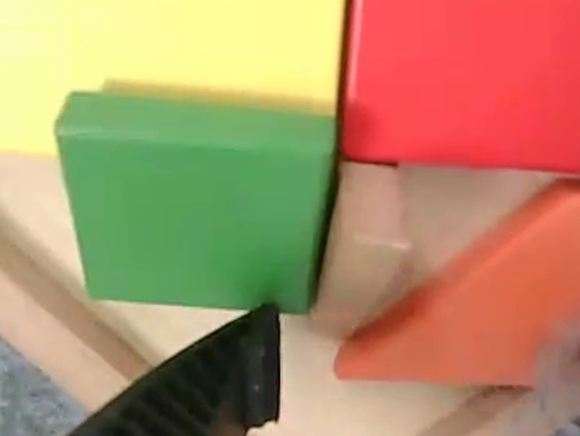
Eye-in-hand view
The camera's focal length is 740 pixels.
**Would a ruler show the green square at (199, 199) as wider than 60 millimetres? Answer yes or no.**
no

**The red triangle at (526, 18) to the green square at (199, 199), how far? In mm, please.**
It's about 51 millimetres.

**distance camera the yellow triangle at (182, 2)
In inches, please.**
About 4.0 inches.

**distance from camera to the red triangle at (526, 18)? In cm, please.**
Looks like 10.1 centimetres.

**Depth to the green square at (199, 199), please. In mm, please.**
It's about 103 millimetres away.

